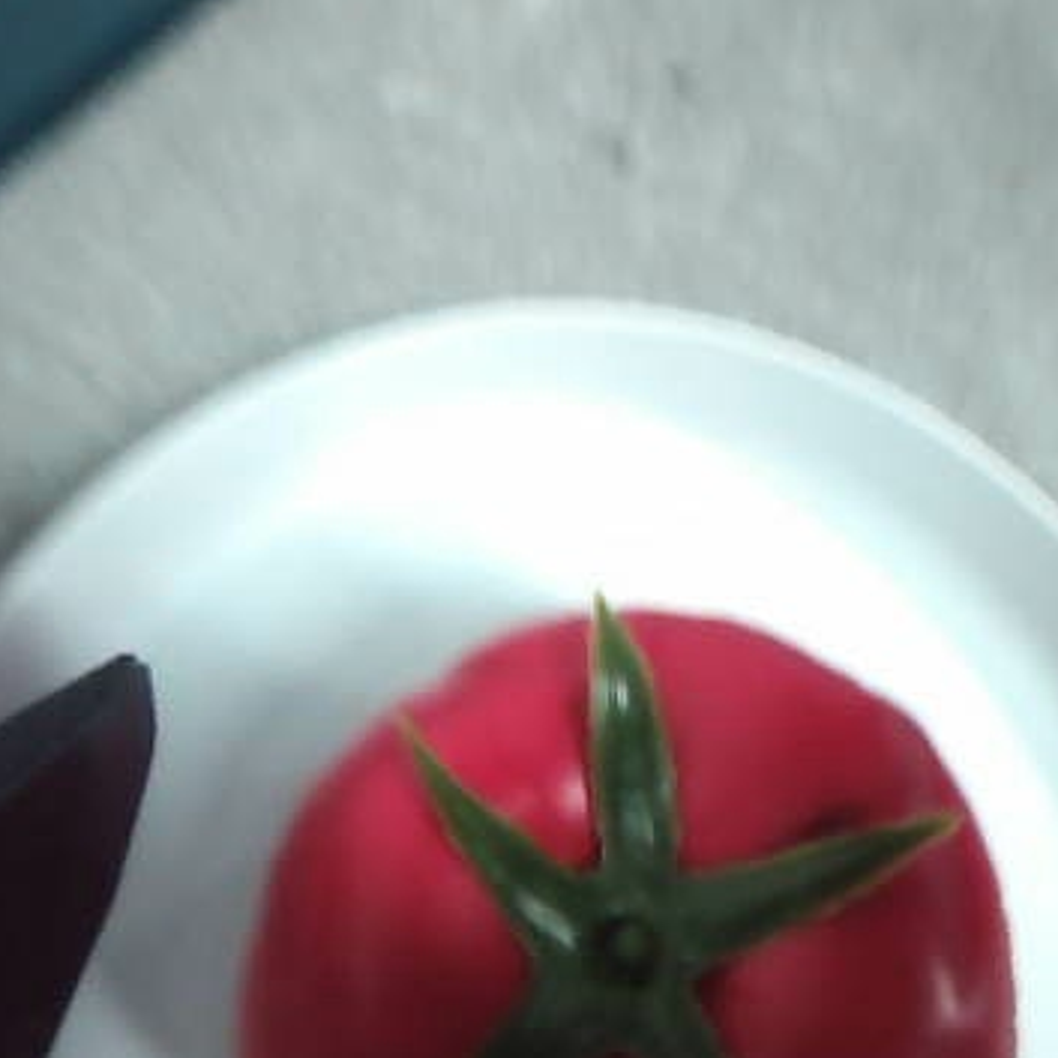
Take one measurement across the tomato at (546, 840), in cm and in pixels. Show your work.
True size ≈ 6.9 cm
Edges: (286, 840), (981, 840)
Size in pixels = 981 - 286 = 695 px
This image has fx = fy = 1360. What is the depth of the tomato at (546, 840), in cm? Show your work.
Distance from the camera = focal length * true size / size in pixels = 1360 * 6.9 / 695 = 13.5 cm
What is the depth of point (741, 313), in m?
0.24
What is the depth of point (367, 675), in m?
0.19
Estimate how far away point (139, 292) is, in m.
0.22
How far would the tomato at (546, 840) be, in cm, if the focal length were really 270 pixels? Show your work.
Distance from the camera = focal length * true size / size in pixels = 270 * 6.9 / 695 = 2.7 cm
